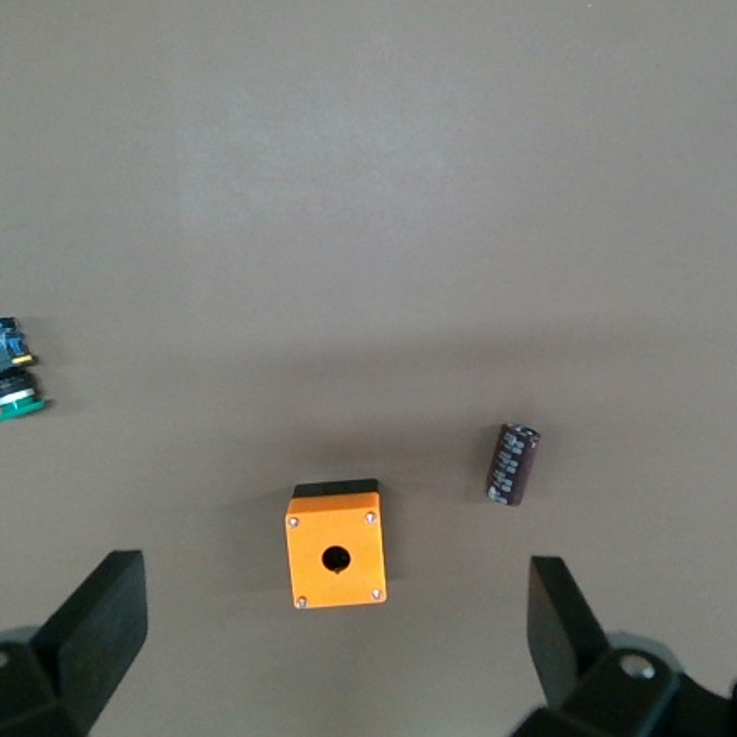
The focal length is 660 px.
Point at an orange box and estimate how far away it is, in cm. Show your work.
Position in the image: (335, 518)
Edges: (331, 483), (339, 606)
Span in pixels = sqrt((339 - 331)**2 + (606 - 483)**2) = 123 px
Physical span ~ 9.6 cm
Depth = focal length * physical span / span in pixels = 660 * 9.6 / 123 = 51.5 cm
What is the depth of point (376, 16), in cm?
50.0
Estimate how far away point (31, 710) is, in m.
0.095
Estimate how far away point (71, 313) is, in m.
0.528
